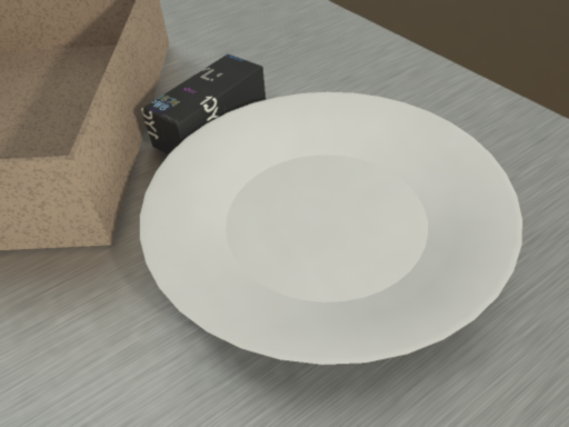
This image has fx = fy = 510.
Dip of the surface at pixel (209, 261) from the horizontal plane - 24°
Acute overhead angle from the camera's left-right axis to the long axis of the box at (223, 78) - 53°
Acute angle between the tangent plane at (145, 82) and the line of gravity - 0°
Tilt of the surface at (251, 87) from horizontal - 90°
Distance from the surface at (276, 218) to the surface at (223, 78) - 108 millimetres
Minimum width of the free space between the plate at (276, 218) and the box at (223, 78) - 4 millimetres
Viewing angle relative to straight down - 44°
